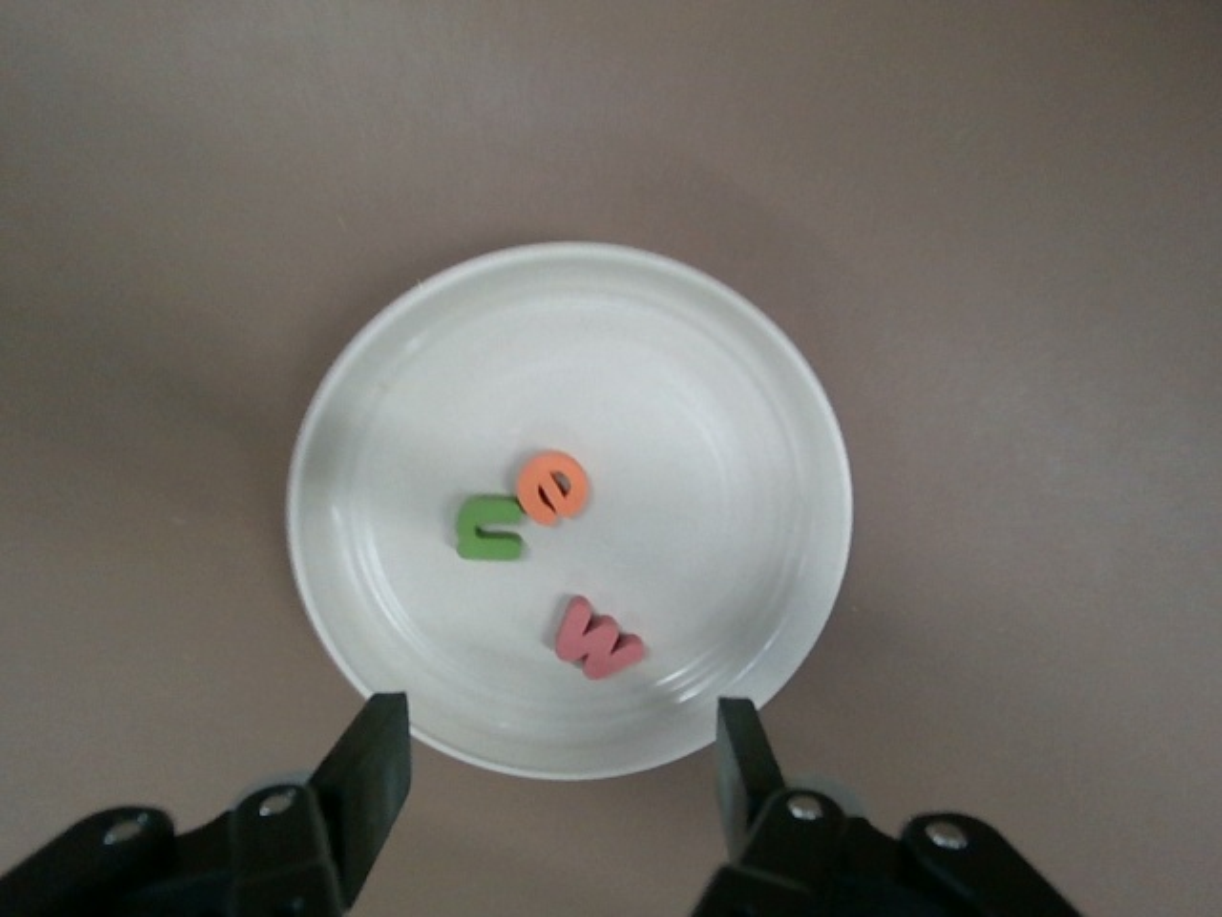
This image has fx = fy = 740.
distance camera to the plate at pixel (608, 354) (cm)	26.6
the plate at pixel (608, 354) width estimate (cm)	19.7
